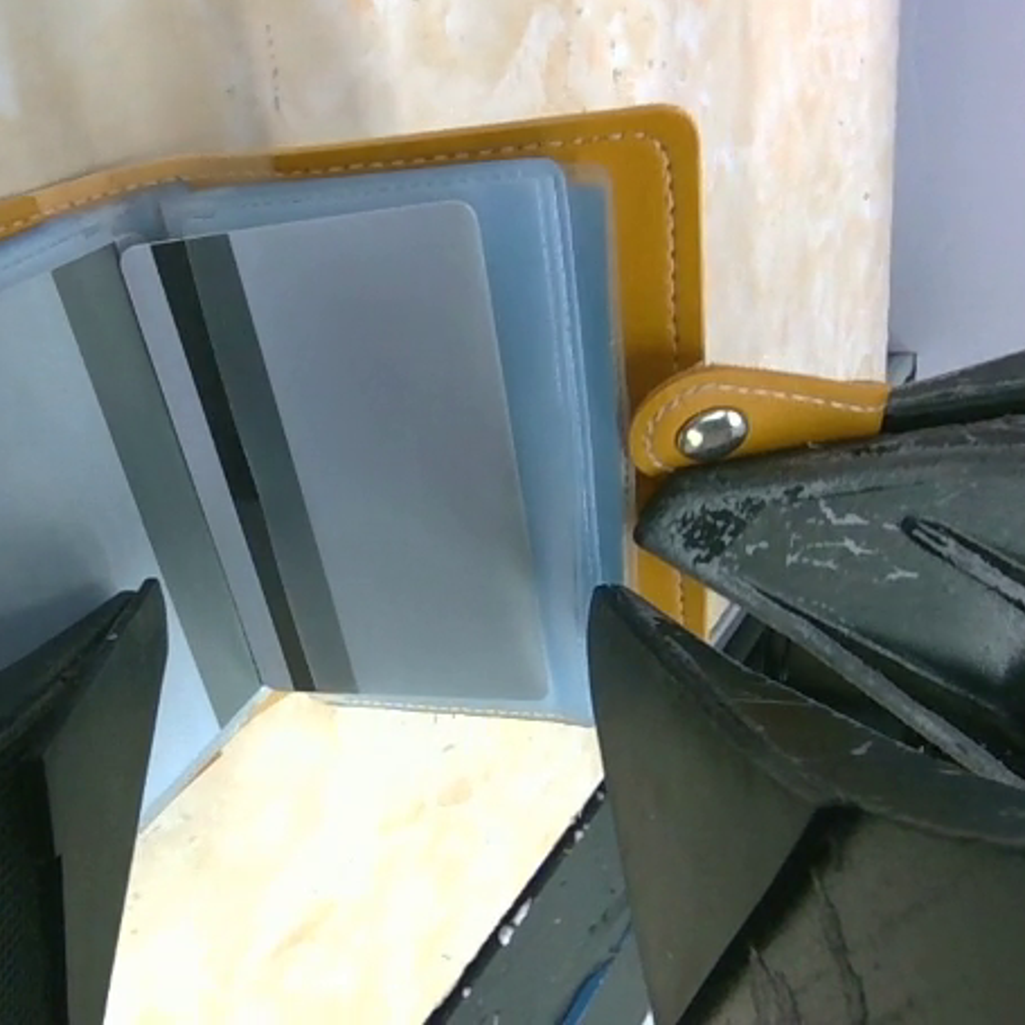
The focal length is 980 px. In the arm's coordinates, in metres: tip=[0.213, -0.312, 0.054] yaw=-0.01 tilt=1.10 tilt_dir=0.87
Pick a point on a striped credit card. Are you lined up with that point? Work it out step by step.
Striped credit card: at (393, 440)
Spot straight below the gripper: (289, 595)
Gap right in the picture ≈ -0.001 m
Gap up in the picture ≈ 0.027 m
Picture right, in the arm's axes = (cos(yaw), sin(yaw)) = (cos(-0.01), sin(-0.01)) = (1.000, -0.010)
Picture up, in the arm's axes = (-sin(yaw), cos(yaw)) = (0.010, 1.000)
Move = gap right * picture right + gap up * picture up = -0.001 * (1.000, -0.010) + 0.027 * (0.010, 1.000) = (-0.001, 0.027) m
New position = tip + move = (0.213, -0.312) + (-0.001, 0.027) = (0.212, -0.285) m
Distance to move = sqrt((-0.001)^2 + 0.027^2) = 0.027 m
Lined up (within 0.02 m)? 0.027 >= 0.02, so no
